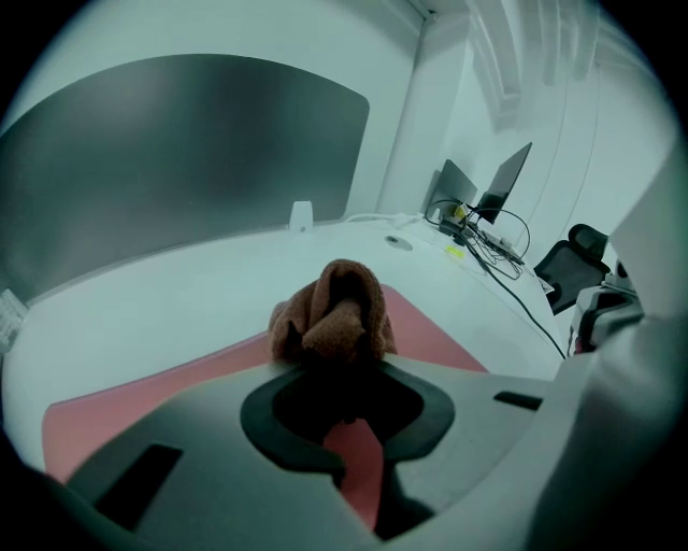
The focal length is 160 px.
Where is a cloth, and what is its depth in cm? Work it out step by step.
Position in the image: (333, 311)
Edge pixels: (319, 277), (335, 365)
Span in the image = √((335 − 319)² + (365 − 277)²) = 89 px
Actual span ≈ 5.3 cm
Distance from the camera = focal length × actual span / span in the image = 160 × 5.3 / 89 = 9.5 cm
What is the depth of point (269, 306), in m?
0.151
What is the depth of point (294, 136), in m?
0.175
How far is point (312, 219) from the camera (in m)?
0.278
